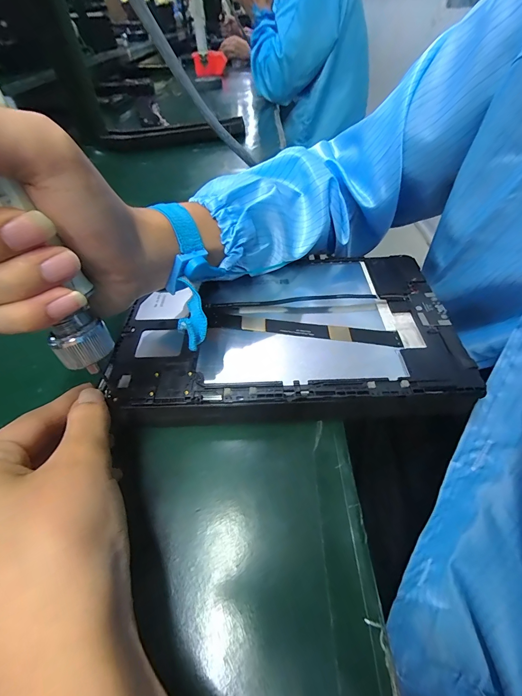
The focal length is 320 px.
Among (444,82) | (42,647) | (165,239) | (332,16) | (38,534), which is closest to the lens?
(42,647)

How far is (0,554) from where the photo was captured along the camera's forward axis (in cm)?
10.0

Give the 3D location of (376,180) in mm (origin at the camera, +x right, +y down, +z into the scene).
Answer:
(97, -140, 259)

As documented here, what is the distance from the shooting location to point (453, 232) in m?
0.244

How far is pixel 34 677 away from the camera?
0.267 ft

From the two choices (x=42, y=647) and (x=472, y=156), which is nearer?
(x=42, y=647)

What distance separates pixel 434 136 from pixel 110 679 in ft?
1.058

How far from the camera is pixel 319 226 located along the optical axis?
0.854ft

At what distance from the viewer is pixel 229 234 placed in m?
0.218

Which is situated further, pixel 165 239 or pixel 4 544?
pixel 165 239

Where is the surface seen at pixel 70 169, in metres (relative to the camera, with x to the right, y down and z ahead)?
(-0.073, -0.068, 0.122)

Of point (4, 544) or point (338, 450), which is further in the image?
point (338, 450)

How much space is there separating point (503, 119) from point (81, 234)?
25.5 cm

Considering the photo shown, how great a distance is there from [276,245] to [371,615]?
0.238 m

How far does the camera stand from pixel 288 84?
2.778ft

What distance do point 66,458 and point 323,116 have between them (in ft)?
3.687

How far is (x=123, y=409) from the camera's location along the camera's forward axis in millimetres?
193

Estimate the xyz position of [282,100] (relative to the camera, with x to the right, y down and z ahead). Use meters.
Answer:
(0.062, -0.701, 0.883)

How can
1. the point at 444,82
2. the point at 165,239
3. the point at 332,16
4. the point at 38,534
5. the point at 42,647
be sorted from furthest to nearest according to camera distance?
the point at 332,16 > the point at 444,82 > the point at 165,239 > the point at 38,534 > the point at 42,647

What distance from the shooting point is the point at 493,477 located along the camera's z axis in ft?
0.697

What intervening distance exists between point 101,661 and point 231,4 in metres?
2.681

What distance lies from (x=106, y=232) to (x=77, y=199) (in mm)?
18

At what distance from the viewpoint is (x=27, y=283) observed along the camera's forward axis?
0.421 feet
